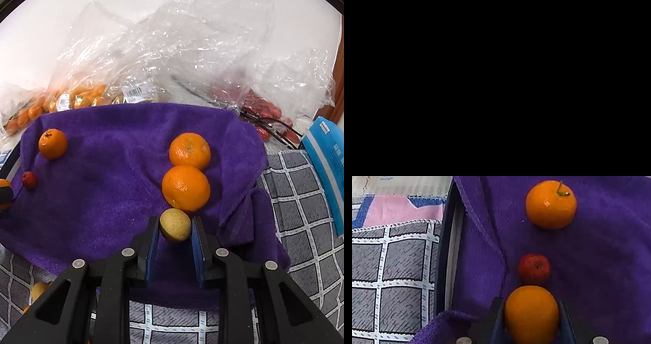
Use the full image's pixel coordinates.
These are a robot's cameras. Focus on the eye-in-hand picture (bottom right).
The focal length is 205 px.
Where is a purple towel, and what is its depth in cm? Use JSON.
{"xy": [618, 253], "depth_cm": 19.3}
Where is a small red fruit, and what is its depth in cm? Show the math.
Position in the image: (533, 269)
Edges: (517, 269), (550, 269)
Size in pixels = 550 - 517 = 33 px
Physical size ≈ 2.3 cm
Distance from the camera = focal length * physical size / size in pixels = 205 * 2.3 / 33 = 14.3 cm
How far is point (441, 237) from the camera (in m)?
0.12
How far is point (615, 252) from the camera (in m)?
0.19
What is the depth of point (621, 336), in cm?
15.6
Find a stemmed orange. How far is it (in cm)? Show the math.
Position in the image: (550, 204)
Edges: (525, 203), (576, 206)
Size in pixels = sqrt((576 - 525)^2 + (206 - 203)^2) = 51 px
Physical size ≈ 4.2 cm
Distance from the camera = focal length * physical size / size in pixels = 205 * 4.2 / 51 = 16.9 cm
